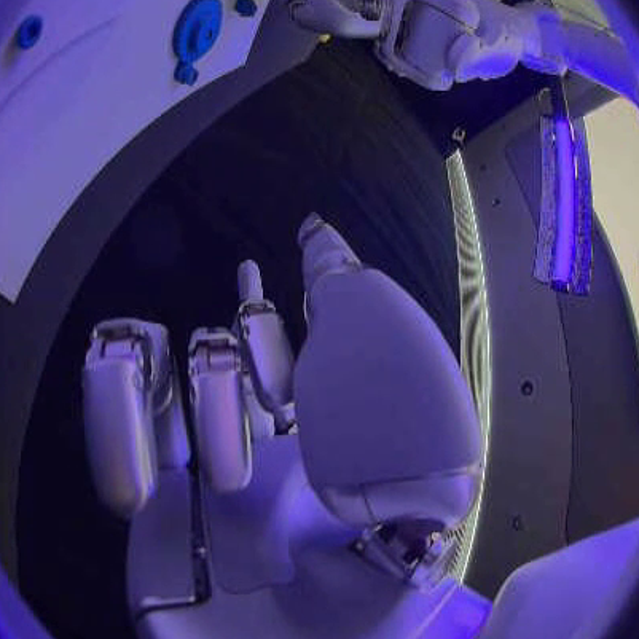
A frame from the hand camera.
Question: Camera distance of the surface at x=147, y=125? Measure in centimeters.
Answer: 14.6cm

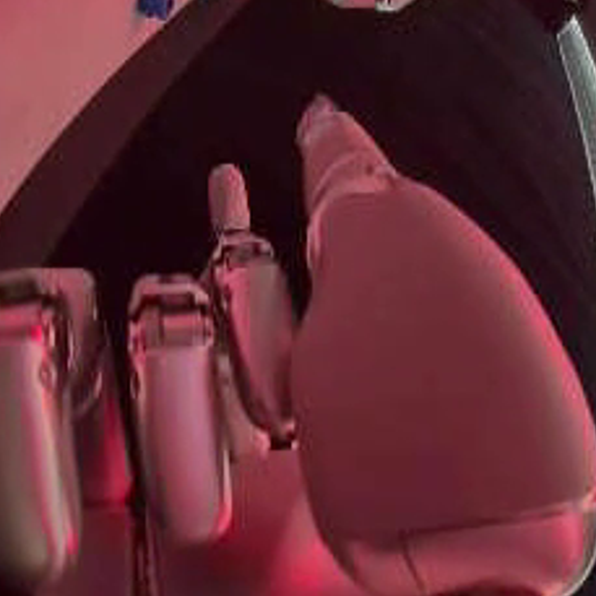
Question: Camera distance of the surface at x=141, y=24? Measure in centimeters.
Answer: 21.7cm

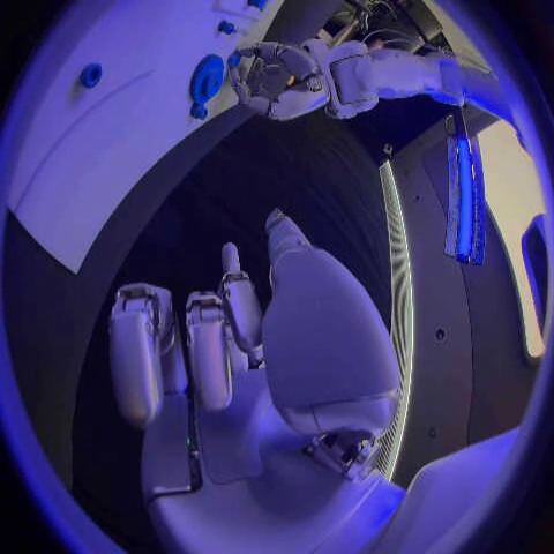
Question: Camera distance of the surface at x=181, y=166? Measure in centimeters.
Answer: 24.9cm

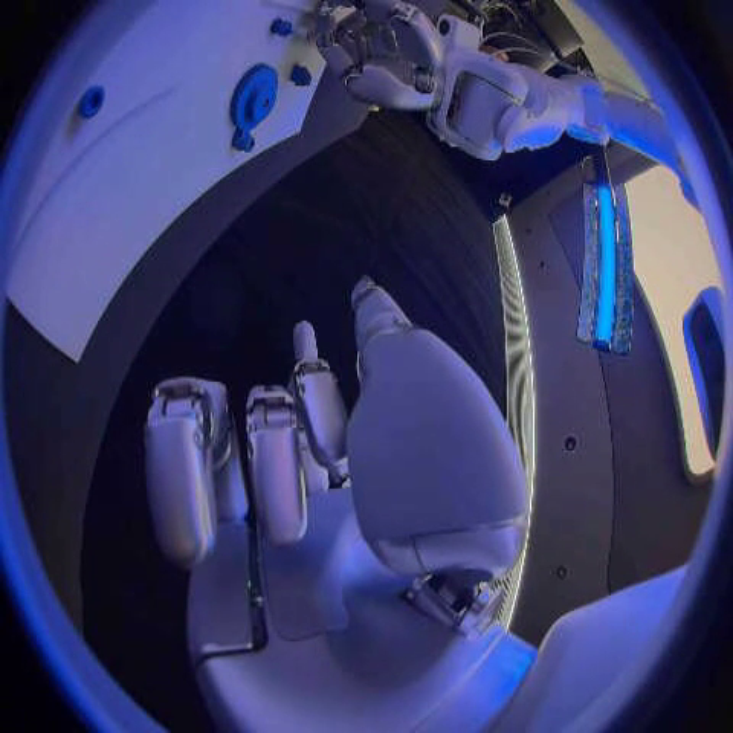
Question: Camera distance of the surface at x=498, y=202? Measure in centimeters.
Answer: 186.3cm

